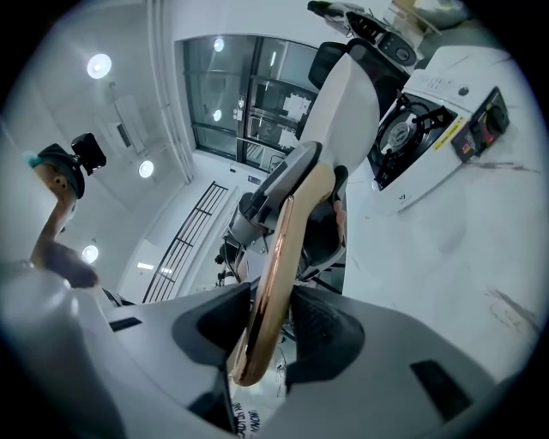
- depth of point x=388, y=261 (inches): 8.7
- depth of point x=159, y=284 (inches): 132.3
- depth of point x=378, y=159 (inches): 9.4
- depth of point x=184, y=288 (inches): 136.1
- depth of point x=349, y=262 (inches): 13.8
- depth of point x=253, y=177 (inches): 161.0
